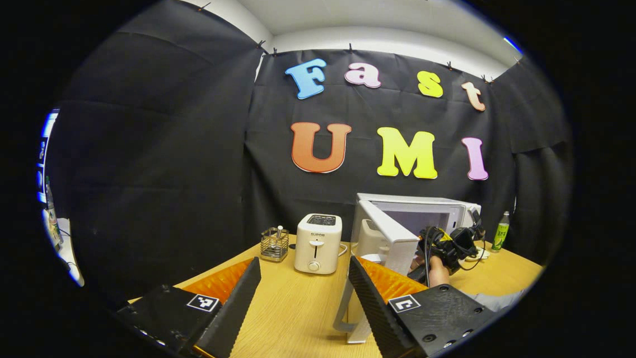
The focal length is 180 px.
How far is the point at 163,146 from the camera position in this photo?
0.490m

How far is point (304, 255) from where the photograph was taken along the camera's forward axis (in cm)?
42.8

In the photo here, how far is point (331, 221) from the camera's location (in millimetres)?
526

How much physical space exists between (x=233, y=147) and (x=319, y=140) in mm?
438

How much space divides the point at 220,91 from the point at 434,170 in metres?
1.182

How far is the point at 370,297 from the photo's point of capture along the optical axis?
8.1 cm

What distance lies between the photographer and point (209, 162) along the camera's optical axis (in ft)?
2.239

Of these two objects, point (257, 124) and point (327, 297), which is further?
point (257, 124)

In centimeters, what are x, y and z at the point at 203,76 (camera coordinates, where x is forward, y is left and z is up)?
(57.9, 52.8, 55.6)

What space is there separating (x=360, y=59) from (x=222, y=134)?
0.999m

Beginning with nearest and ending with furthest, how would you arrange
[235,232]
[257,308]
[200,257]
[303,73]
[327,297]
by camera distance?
[257,308] → [327,297] → [200,257] → [235,232] → [303,73]

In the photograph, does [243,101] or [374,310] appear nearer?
[374,310]

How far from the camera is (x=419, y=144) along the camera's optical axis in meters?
0.837

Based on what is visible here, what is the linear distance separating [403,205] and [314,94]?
0.829m

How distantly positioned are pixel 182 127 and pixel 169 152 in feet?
0.433

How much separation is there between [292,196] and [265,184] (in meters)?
0.159

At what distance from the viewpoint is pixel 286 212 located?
0.866m

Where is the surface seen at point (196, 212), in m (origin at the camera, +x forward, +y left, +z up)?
(0.626, 0.520, -0.158)

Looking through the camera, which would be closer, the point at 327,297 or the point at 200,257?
the point at 327,297

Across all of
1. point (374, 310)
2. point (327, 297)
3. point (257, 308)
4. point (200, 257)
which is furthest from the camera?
point (200, 257)

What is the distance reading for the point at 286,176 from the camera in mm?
874

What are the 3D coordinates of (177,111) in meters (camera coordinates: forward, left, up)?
(0.516, 0.573, 0.322)

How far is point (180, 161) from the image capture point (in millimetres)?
563
